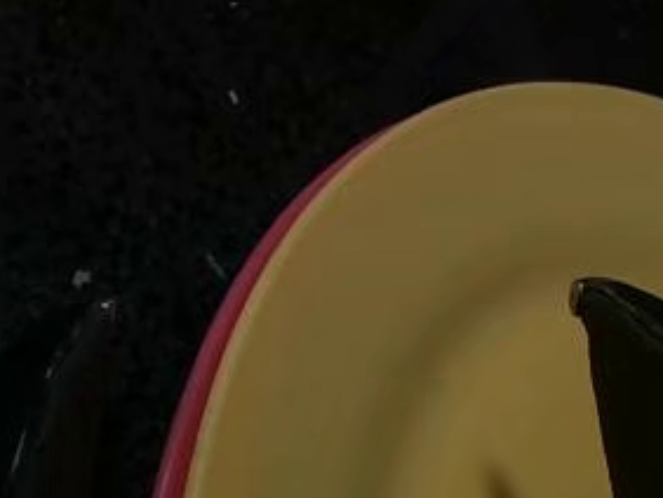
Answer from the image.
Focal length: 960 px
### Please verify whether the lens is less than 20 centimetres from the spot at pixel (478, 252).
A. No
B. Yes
B.

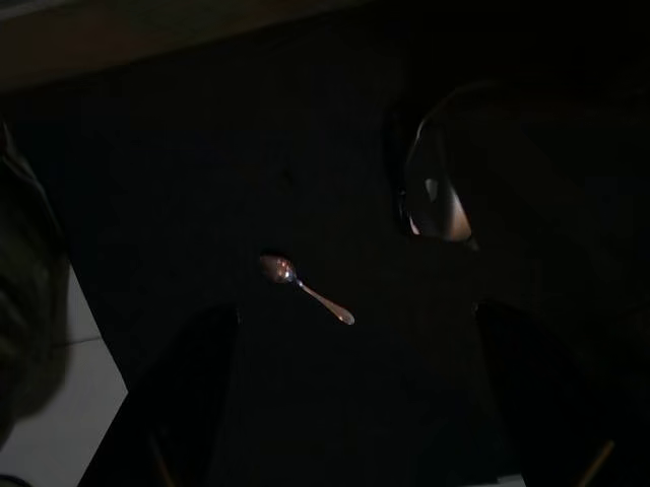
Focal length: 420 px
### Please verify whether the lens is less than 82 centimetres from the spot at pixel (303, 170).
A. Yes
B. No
A.

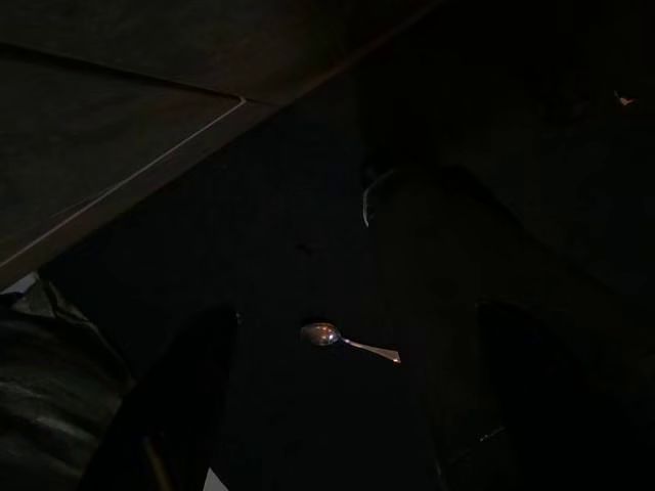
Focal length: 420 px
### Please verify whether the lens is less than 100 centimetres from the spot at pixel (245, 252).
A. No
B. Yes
B.

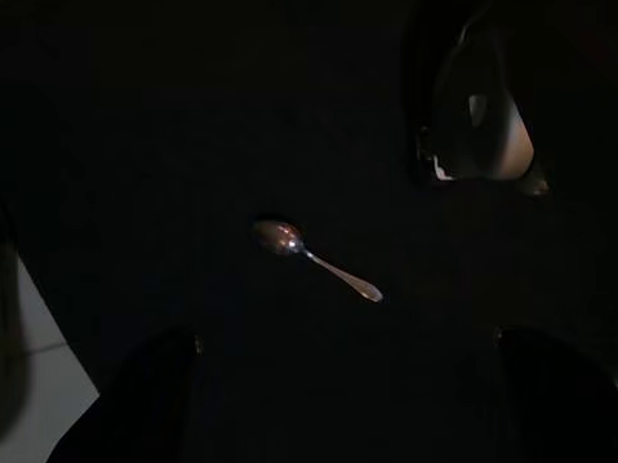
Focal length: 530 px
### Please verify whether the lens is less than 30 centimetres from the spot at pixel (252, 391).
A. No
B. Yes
A.

